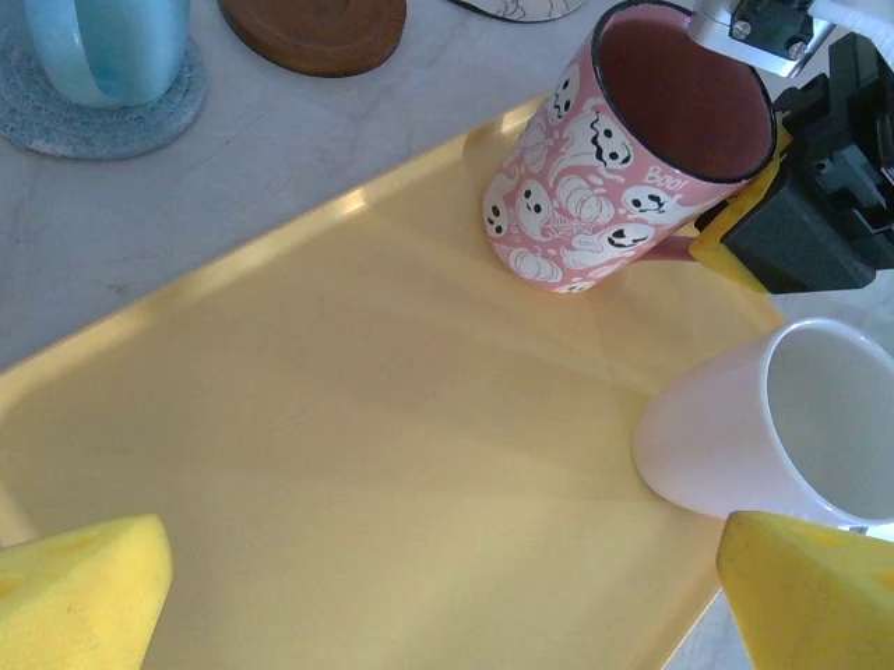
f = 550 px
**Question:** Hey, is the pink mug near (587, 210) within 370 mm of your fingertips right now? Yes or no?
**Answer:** yes

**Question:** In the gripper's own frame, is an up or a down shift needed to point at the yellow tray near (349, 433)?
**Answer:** down

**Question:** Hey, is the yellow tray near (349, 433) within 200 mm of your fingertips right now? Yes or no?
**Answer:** yes

